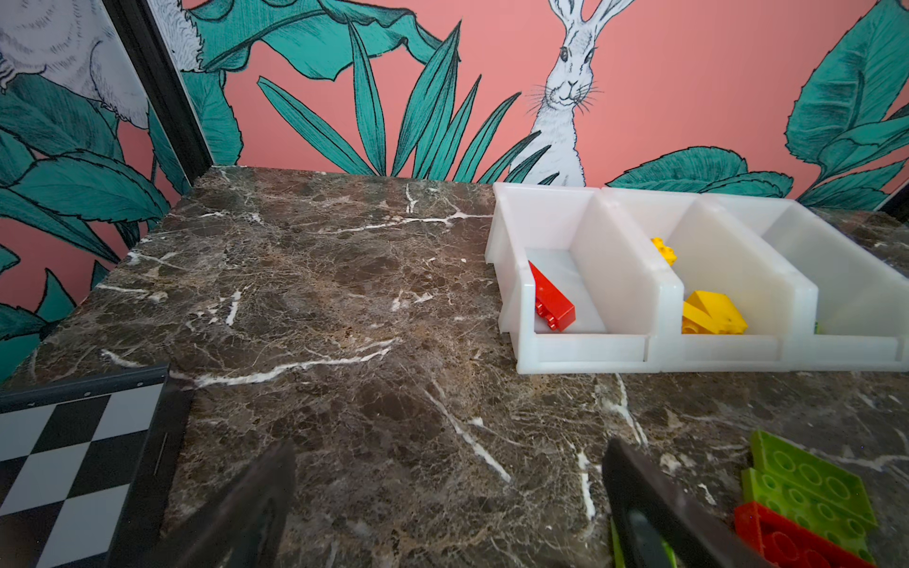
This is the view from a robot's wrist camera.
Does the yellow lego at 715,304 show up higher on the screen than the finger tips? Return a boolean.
True
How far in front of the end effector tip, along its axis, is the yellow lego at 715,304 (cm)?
19.6 centimeters
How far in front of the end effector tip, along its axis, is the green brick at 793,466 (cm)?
8.4 centimeters
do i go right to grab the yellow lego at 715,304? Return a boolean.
True
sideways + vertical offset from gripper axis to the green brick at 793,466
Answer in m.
Right by 0.255 meters, down by 0.133 meters
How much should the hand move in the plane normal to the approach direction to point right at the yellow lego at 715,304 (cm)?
Right by 26.1 centimeters, down by 7.3 centimeters
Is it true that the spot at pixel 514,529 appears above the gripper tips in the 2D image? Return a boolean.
False
